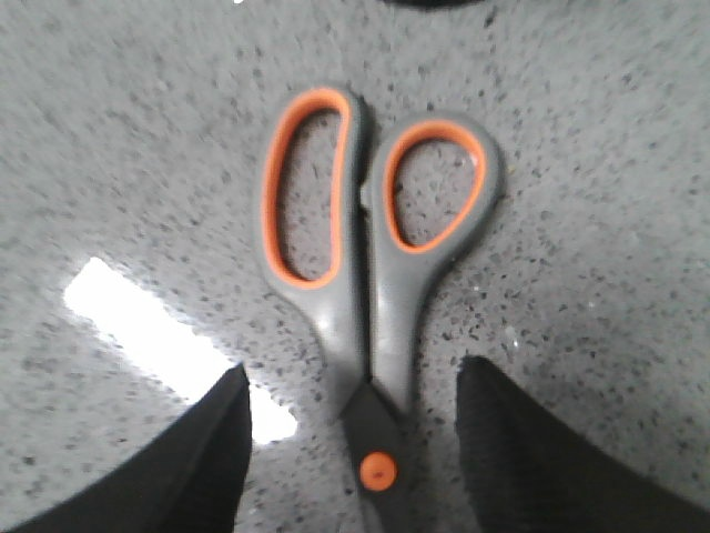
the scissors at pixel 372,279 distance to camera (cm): 16.5
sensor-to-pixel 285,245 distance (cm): 17.7
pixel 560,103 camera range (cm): 18.1
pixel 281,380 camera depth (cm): 16.9
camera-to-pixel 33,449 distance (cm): 16.9
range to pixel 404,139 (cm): 17.0
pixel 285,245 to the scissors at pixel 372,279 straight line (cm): 3.2
